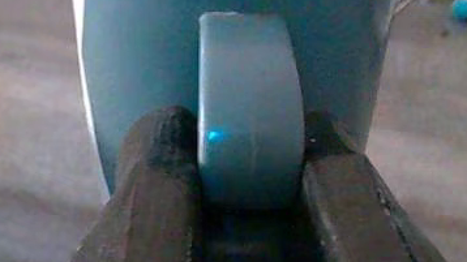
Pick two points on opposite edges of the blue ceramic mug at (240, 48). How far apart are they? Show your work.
Real size ~ 7.4 cm
Endpoints: (77, 26), (379, 68)
Apparent size = sqrt((379 - 77)**2 + (68 - 26)**2) = 305 px
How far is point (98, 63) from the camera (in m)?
0.118
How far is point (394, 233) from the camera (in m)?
0.063
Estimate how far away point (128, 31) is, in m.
0.107
